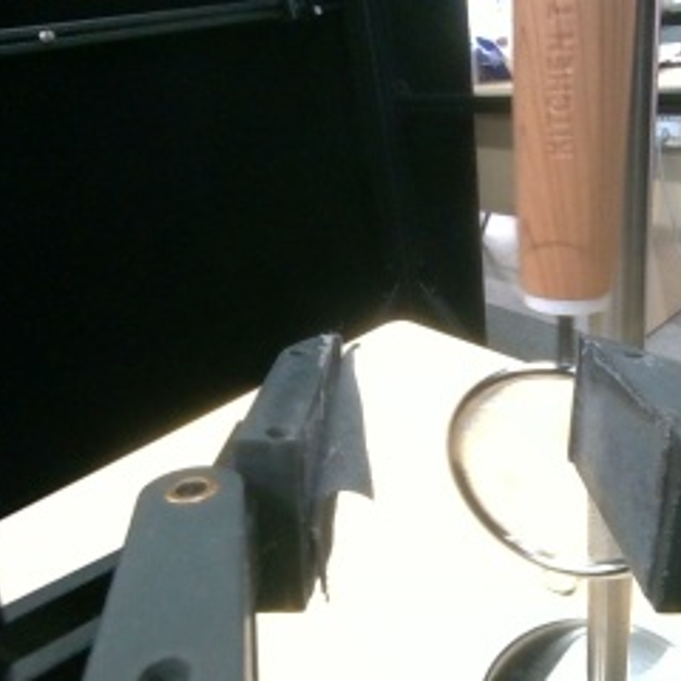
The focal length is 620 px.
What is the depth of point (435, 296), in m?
1.589
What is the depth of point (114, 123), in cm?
110.2
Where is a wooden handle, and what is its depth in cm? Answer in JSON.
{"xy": [577, 35], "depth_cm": 11.7}
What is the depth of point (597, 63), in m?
0.119
